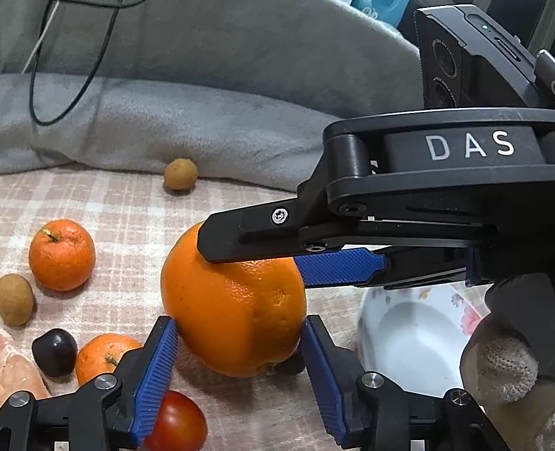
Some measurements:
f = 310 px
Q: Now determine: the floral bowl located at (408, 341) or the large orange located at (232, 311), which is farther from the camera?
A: The floral bowl.
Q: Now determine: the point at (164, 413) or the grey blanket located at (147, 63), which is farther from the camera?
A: The grey blanket located at (147, 63).
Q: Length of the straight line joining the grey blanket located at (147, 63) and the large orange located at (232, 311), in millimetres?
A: 233 mm.
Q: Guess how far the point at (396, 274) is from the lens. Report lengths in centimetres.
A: 13.9 cm.
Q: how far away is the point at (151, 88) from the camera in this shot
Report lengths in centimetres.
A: 22.1 cm.
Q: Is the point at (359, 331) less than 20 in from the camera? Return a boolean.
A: True
